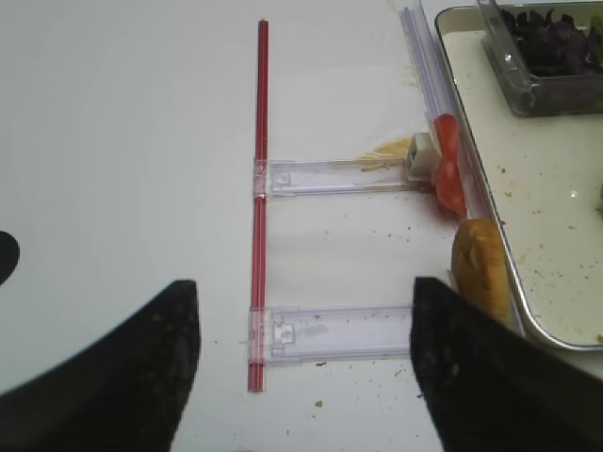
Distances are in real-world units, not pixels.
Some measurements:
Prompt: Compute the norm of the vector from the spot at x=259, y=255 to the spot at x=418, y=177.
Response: 14.5 cm

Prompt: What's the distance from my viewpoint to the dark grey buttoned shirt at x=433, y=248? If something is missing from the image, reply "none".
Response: none

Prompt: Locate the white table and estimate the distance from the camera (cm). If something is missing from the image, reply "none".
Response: x=122, y=142, 41.4 cm

